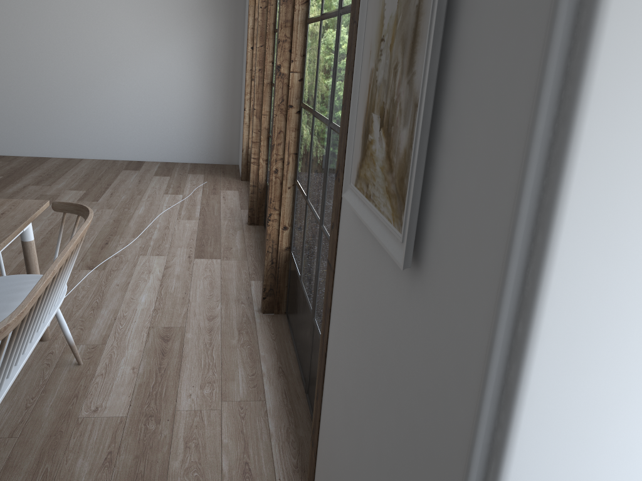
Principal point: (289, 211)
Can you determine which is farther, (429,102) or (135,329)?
(135,329)

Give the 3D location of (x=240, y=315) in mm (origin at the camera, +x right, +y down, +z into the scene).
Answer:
(-290, 633, 3330)

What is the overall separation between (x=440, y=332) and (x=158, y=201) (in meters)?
5.12

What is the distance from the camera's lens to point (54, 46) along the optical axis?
6.96 meters

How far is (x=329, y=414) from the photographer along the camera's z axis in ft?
4.67

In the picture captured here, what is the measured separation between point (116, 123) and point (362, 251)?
22.1 ft

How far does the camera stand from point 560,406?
0.59m

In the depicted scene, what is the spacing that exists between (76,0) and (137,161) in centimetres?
212

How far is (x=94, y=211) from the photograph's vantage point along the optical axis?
5.16 m

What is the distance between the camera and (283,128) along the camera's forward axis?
3083 mm

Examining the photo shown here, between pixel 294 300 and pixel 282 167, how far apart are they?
0.75 metres

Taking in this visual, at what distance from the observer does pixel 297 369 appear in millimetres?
2811

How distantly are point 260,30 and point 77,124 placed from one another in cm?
369

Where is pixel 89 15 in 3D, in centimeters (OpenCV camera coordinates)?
(-250, -244, 691)

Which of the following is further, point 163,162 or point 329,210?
point 163,162

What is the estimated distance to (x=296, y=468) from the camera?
214 centimetres

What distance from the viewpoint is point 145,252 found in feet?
13.9

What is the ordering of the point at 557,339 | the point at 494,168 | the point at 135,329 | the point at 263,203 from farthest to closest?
the point at 263,203
the point at 135,329
the point at 494,168
the point at 557,339

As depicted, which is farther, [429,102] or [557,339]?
[429,102]

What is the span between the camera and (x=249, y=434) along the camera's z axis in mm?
2307

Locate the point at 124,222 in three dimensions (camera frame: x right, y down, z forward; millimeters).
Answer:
(-1456, 105, 4900)

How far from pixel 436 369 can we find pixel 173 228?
13.9 feet

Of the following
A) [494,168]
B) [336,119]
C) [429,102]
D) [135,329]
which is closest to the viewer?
[494,168]
